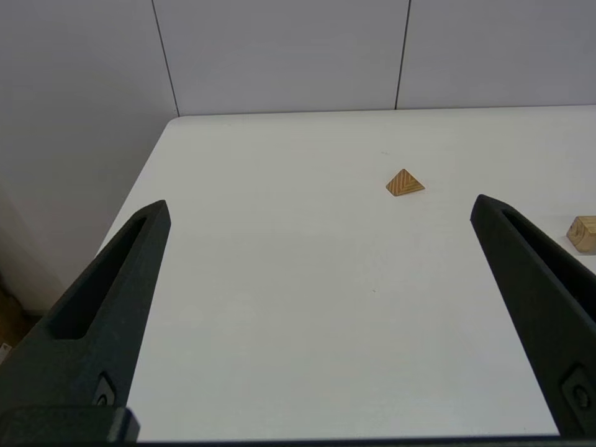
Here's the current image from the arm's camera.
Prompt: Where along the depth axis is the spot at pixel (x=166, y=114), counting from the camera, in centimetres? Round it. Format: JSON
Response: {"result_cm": 74}

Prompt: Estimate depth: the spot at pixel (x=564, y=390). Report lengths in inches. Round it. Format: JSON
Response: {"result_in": 3}

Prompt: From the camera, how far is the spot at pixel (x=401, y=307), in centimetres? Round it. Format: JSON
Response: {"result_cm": 39}

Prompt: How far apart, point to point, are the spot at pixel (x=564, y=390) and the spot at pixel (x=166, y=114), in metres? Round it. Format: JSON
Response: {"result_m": 0.76}

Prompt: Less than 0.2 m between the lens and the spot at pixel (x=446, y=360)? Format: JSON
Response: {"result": false}

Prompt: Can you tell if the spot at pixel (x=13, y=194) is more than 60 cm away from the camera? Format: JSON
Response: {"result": true}

